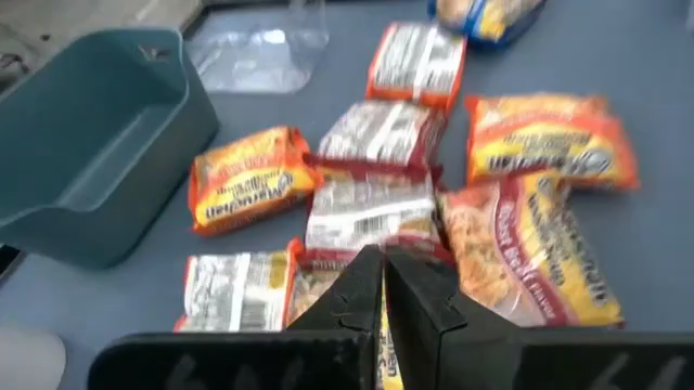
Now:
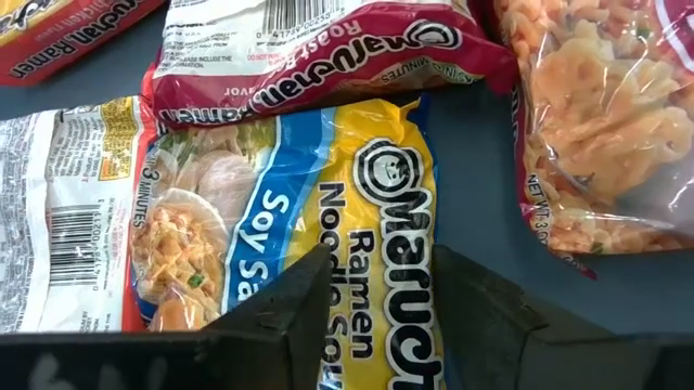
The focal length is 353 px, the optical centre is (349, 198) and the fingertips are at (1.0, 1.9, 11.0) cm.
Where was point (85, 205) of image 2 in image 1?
[260, 300]
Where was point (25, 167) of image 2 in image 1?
[233, 279]
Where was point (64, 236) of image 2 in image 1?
[248, 315]
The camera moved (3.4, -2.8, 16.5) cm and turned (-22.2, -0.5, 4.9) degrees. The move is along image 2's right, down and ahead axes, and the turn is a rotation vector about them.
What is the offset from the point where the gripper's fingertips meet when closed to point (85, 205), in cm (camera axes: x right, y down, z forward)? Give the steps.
Same point in image 1: (260, 300)
Lens distortion: small
Without the rotation = (260, 300) rotated by (22.2, 0.5, -4.9) degrees = (269, 167)
Shift in x = 269 − 85 = 184 px
Pixels from centre = 269 − 349 = -80 px
Depth = (focal length × move right − pixels from centre × move ahead) / shift = (353 × 3.4 − (-80) × 16.5) / 184 = (1200.2 − (-1320)) / 184 = 2520.2 / 184 = 13.7 cm
Right of the camera ≈ -10.4 cm
Down from the camera ≈ 0.3 cm
Offset = (right, down, depth) − fingertips = (-10.4, 0.3, 13.7) − (1.0, 1.9, 11.0) = (-11.4, -1.6, 2.7) cm
Between the fingers? no
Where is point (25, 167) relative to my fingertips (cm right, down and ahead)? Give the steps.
Same point in image 1: (233, 279)
Lens distortion: small
Without the rotation = (233, 279) rotated by (22.2, 0.5, -4.9) degrees = (240, 150)
Shift in x = 240 − 25 = 215 px
Pixels from centre = 240 − 349 = -109 px
Depth = (focal length × move right − pixels from centre × move ahead) / shift = (353 × 3.4 − (-109) × 16.5) / 215 = (1200.2 − (-1798.5)) / 215 = 2998.7 / 215 = 13.9 cm
Right of the camera ≈ -13.0 cm
Down from the camera ≈ -1.2 cm
Offset = (right, down, depth) − fingertips = (-13.0, -1.2, 13.9) − (1.0, 1.9, 11.0) = (-14.0, -3.1, 2.9) cm
Between the fingers? no
